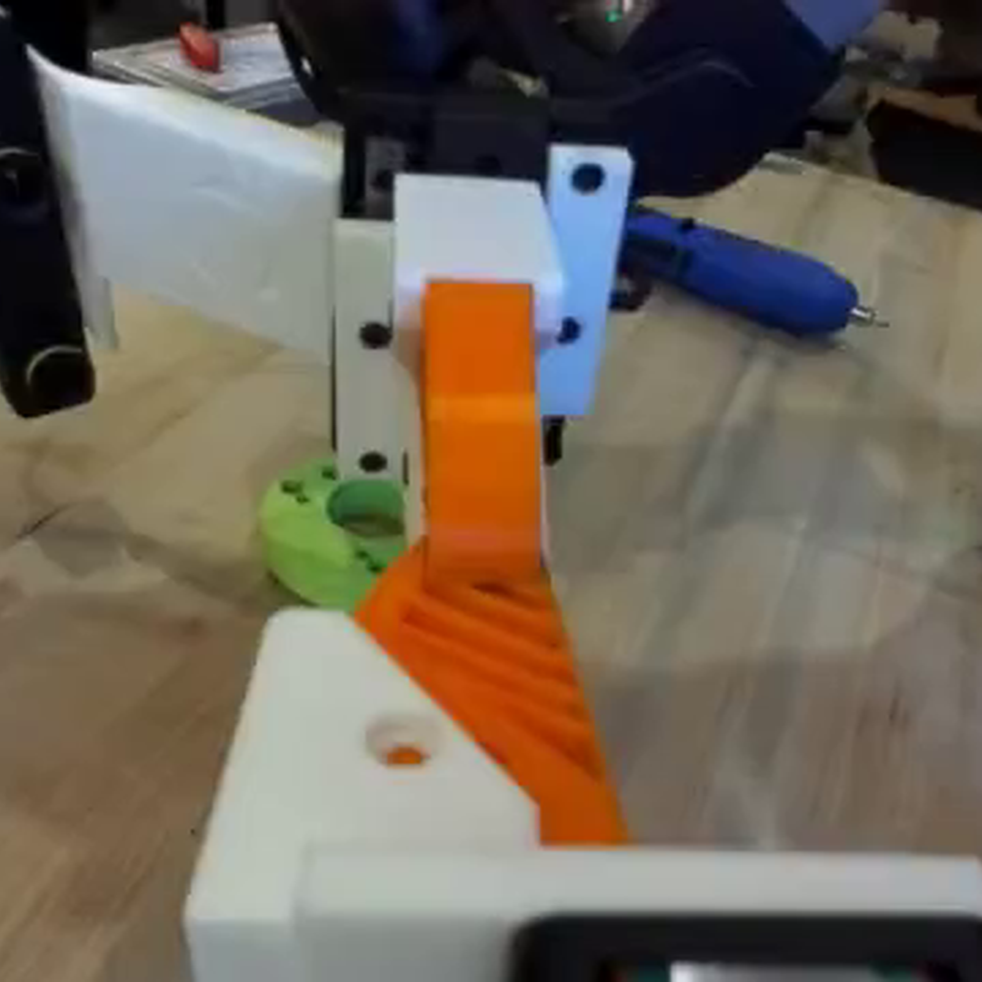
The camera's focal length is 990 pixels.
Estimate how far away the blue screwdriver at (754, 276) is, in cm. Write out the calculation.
True span ≈ 4.7 cm
Endpoints: (742, 315), (766, 243)
Span in the image = √((766 - 742)² + (315 - 243)²) = 76 px
Depth = focal length × true span / span in the image = 990 × 4.7 / 76 = 61.2 cm
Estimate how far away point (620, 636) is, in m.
0.40
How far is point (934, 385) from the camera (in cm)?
61.2
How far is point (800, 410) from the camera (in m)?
0.56
